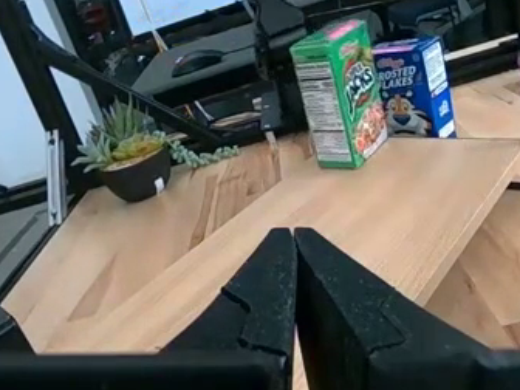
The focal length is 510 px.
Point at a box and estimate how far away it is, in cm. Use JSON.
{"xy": [330, 54], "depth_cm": 43.1}
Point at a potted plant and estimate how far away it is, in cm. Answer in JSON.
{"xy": [127, 150], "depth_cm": 67.7}
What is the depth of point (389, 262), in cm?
33.0
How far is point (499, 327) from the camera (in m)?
0.313
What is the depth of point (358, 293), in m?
0.074
